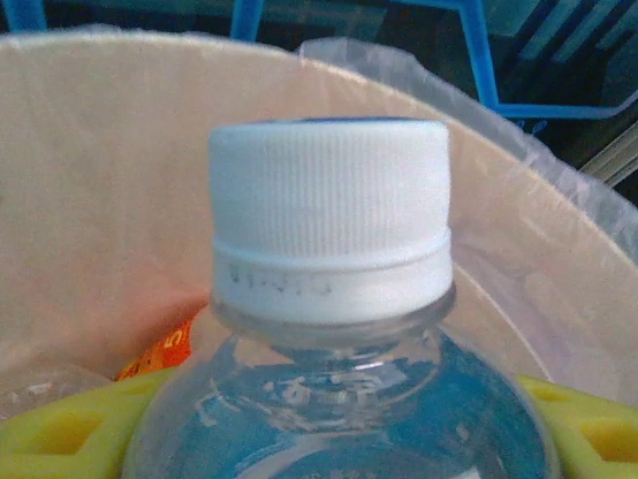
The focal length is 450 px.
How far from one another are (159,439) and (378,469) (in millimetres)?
31

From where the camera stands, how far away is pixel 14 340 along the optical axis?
183mm

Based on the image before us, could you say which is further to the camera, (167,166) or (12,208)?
(167,166)

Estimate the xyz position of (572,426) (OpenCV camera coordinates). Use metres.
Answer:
(0.038, 0.028, 0.066)

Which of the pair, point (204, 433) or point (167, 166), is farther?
point (167, 166)

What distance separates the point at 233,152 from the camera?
0.214ft

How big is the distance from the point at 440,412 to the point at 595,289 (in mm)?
112

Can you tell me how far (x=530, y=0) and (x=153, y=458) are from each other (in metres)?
0.388

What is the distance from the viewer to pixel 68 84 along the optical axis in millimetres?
122

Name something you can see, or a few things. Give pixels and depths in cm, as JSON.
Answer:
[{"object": "bag", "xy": [613, 218], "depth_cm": 13.8}, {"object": "bin", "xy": [71, 184], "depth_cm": 14.9}, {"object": "white-capped bottle", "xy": [331, 218], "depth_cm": 6.2}]

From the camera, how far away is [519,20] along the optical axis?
34.4cm

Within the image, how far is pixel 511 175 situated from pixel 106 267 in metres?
0.164

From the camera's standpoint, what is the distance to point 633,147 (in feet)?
1.876

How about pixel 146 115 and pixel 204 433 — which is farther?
pixel 146 115

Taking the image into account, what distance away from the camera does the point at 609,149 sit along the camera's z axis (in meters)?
0.590

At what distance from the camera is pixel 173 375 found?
7.8cm

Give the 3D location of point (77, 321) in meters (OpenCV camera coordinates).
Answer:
(-0.108, 0.037, 0.204)

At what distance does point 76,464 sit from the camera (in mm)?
60
